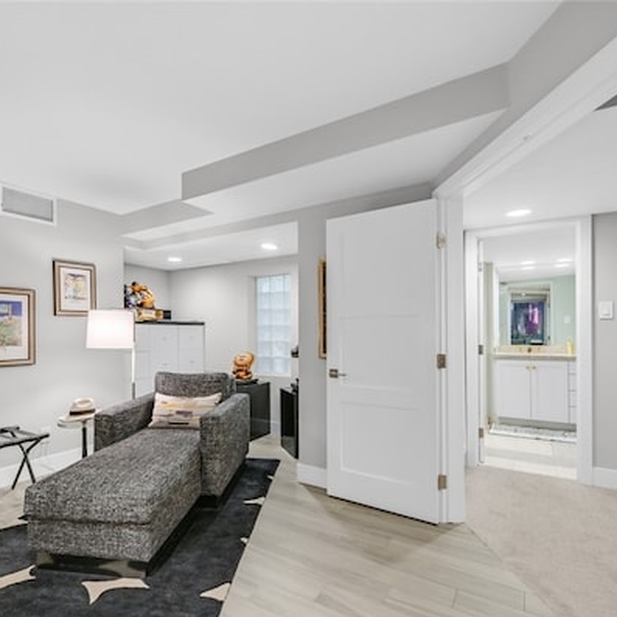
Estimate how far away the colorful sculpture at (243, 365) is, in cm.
465.6
